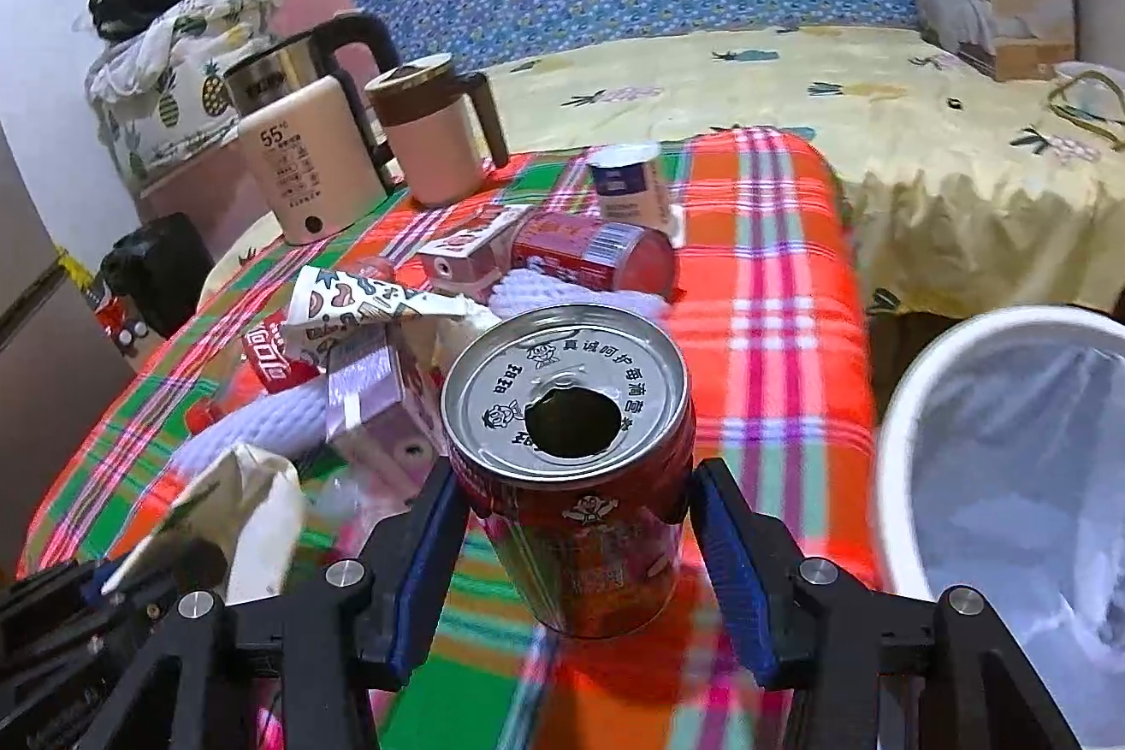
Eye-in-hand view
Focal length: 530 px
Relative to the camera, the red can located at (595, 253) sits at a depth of 26.0cm.
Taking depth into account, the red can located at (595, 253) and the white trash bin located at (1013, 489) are 29.5cm apart.
